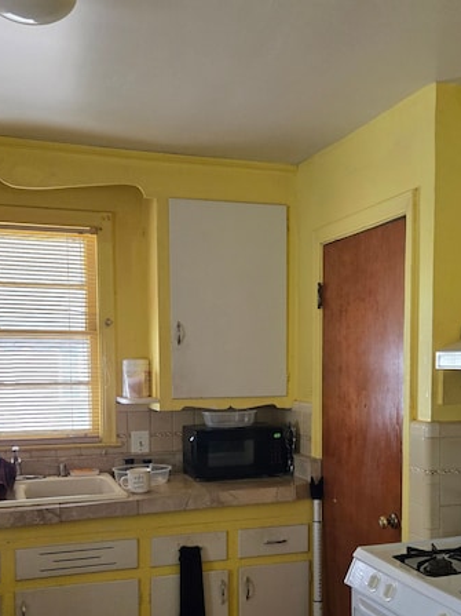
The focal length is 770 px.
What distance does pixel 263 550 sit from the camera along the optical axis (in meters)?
3.31

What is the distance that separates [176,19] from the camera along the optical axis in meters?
2.22

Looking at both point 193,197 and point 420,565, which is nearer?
point 420,565

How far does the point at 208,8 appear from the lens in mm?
2141

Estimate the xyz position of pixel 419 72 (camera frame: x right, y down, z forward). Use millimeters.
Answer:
(604, -739, 2530)

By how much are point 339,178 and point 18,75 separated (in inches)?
51.6

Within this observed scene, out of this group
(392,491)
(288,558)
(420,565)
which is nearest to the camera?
(420,565)

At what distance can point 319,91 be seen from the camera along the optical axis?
108 inches

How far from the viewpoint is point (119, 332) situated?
3795mm

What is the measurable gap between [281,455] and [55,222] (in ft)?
4.94

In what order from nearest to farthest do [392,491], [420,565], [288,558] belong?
[420,565]
[392,491]
[288,558]

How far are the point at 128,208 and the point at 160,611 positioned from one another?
1.88 m

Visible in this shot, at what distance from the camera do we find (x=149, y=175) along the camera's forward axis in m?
3.61

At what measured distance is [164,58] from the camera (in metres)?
2.50

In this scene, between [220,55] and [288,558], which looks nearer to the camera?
[220,55]

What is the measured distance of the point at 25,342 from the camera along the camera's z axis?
3671 millimetres

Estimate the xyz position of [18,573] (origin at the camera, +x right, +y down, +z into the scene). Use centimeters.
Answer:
(-84, 105, 300)

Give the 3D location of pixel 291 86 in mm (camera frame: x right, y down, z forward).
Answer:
(210, -733, 2703)

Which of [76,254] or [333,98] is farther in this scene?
[76,254]

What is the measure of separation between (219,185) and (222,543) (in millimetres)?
1628

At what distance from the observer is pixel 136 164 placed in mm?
3599

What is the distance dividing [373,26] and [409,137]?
2.03 feet

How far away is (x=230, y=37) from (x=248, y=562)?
2111 millimetres
